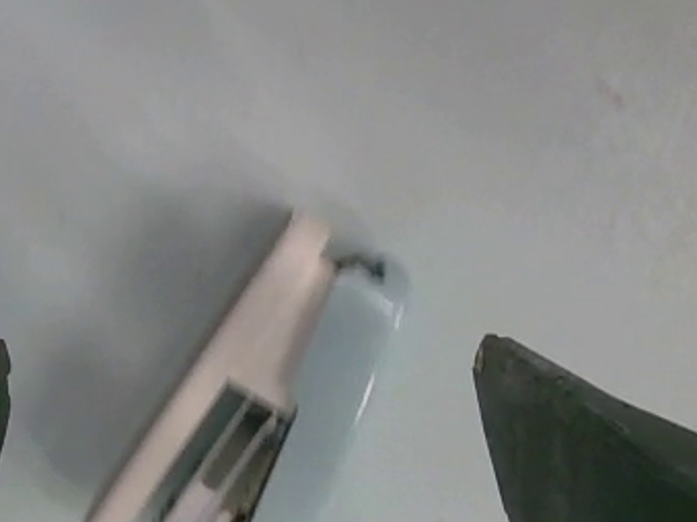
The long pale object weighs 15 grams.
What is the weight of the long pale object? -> 15 grams
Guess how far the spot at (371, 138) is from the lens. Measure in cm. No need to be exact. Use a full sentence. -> The spot at (371, 138) has a depth from the camera of 21 cm.
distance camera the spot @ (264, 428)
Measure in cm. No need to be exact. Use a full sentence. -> The depth of the spot @ (264, 428) is 22 cm.
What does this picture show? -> It shows a blurry close-up of a long whitish and pale blue object on a light surface, with parts of a dark gripper at the sides.
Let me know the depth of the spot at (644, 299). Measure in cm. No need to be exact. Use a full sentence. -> The estimated depth of the spot at (644, 299) from the camera is 22 cm.
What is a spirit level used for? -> A spirit level is used to check whether a surface is perfectly horizontal or vertical.
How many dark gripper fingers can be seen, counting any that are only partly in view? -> Two dark gripper fingers are partly in view.
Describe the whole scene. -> A long, pale object with a slot-like opening lies at an angle on a light grey surface, with a translucent pale blue part beside it. Dark gripper fingers show at the left and right edges. The picture is somewhat blurry.
